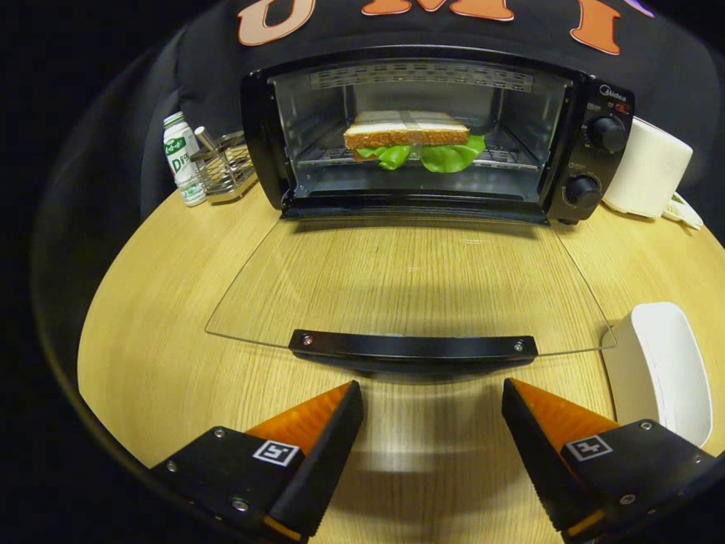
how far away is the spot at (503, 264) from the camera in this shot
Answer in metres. 0.210m
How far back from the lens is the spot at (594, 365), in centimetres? 12.8cm
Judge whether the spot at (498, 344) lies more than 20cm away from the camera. No
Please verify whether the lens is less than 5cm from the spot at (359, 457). No
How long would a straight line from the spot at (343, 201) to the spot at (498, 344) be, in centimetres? 19.1cm
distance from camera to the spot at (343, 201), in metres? 0.244m
